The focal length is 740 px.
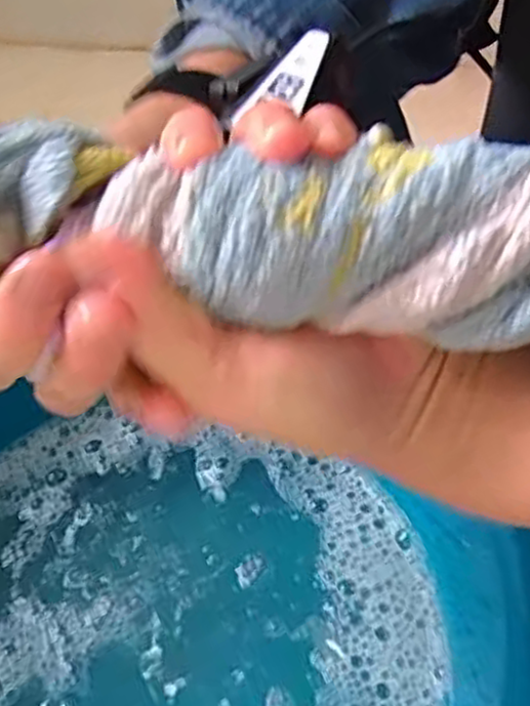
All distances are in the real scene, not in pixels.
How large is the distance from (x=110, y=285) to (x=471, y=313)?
92mm

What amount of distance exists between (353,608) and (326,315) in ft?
0.820

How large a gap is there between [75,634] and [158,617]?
4.2 centimetres

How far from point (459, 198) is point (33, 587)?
33.2 cm

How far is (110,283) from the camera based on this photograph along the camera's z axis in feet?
0.592

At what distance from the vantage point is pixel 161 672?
387 millimetres

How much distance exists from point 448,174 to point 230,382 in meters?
0.077

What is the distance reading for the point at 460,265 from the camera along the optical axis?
18.4cm

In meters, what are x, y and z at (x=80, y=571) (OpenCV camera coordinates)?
(-0.102, 0.114, 0.424)

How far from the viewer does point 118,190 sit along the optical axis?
18.9cm

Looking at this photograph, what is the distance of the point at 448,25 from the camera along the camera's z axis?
339 mm

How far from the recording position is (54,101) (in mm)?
957

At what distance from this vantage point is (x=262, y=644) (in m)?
0.394

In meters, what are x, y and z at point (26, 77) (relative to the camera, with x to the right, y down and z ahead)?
(-0.350, -0.405, 1.003)

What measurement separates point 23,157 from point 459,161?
0.115 meters

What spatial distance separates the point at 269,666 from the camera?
38.7 cm

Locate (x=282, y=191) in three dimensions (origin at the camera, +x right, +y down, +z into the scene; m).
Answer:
(0.004, -0.042, 0.181)

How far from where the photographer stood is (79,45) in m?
1.096
